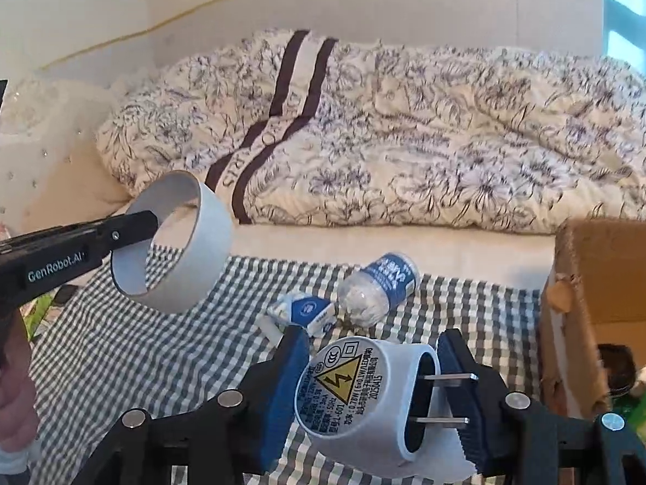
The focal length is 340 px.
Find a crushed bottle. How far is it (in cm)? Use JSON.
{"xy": [380, 288], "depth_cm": 37.2}
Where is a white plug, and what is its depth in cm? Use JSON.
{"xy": [369, 400], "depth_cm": 8.8}
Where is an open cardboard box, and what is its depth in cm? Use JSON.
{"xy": [626, 263], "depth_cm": 27.3}
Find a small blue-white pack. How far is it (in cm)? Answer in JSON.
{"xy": [306, 310], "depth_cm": 38.9}
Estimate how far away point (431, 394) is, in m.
0.097
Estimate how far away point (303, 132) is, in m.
0.737
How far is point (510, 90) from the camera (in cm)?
62.4
